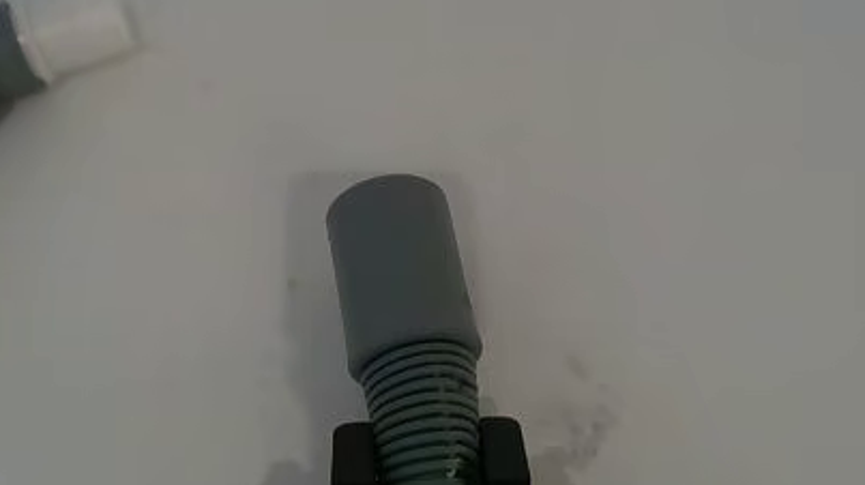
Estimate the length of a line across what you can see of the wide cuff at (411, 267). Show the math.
True size: about 2.7 cm
Opposite edges: (335, 284), (461, 257)
Size in pixels = sqrt((461 - 335)^2 + (284 - 257)^2) = 129 px
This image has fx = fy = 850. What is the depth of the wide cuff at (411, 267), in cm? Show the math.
Distance = focal length * true size / size in pixels = 850 * 2.7 / 129 = 17.8 cm
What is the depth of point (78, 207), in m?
0.21
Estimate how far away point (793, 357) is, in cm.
19.6
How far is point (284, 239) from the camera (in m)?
0.21
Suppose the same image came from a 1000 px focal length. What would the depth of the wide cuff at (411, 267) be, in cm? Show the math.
Distance = focal length * true size / size in pixels = 1000 * 2.7 / 129 = 20.9 cm
